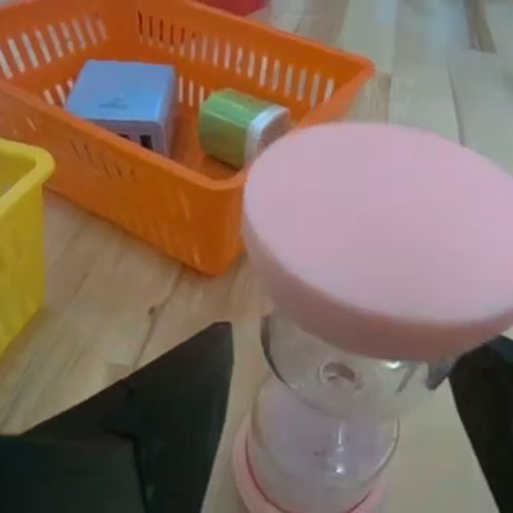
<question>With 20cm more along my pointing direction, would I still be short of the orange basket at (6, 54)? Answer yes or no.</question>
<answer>No</answer>
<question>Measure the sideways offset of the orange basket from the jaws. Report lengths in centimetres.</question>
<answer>Left 14.2cm</answer>
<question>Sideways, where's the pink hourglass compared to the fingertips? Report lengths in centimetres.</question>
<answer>Right 0.2cm</answer>
